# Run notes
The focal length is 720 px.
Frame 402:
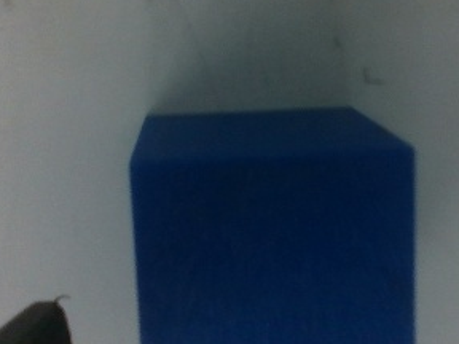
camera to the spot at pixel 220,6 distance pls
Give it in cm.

roughly 15.9 centimeters

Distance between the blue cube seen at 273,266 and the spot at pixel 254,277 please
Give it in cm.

roughly 0.4 centimeters

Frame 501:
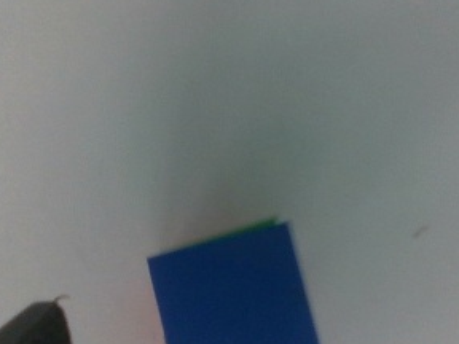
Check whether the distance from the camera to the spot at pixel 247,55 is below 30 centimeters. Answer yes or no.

no

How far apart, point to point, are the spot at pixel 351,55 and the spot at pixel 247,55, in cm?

roughly 6.1 centimeters

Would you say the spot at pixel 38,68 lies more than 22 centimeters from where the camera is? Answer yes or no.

yes

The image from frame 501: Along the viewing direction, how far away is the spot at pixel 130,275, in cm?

roughly 39.1 centimeters

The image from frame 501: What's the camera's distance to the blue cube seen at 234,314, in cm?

roughly 24.6 centimeters

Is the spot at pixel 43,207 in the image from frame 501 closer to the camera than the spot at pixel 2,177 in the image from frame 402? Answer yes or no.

no

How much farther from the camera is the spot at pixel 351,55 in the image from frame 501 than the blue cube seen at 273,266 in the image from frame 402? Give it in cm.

30.4 centimeters

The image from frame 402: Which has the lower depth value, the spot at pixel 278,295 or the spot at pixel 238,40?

the spot at pixel 278,295

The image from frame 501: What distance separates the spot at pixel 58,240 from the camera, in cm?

roughly 39.3 centimeters

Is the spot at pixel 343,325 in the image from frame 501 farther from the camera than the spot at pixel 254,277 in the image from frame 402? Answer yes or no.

yes

